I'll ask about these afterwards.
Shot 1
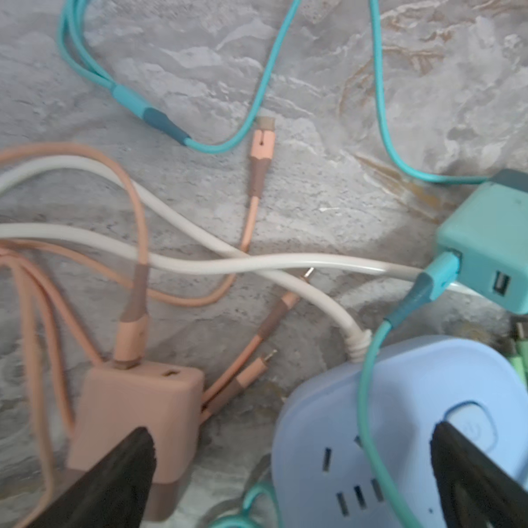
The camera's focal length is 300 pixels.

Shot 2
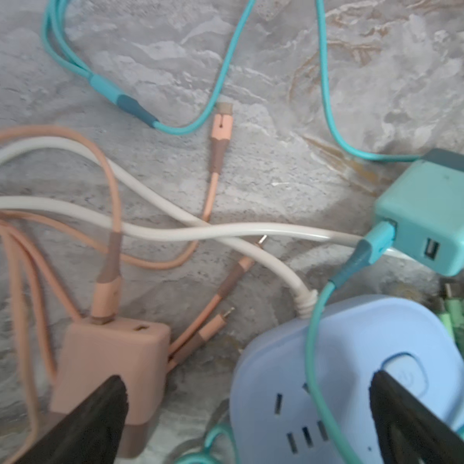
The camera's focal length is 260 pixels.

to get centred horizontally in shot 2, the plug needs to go left.
